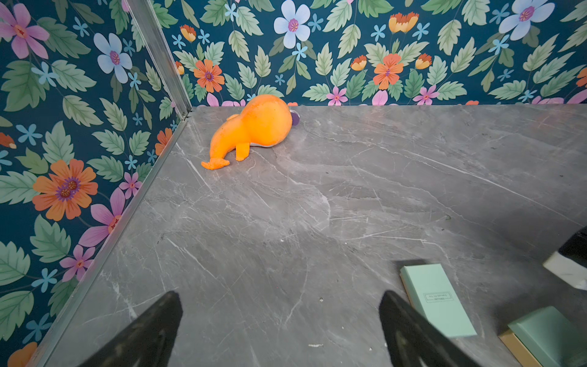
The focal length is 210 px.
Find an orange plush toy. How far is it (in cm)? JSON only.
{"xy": [261, 126], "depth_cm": 44.0}
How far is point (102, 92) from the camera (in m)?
0.421
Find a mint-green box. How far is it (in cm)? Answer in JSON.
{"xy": [435, 301], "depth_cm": 26.2}
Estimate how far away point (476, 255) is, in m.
0.319
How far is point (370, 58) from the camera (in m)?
0.510
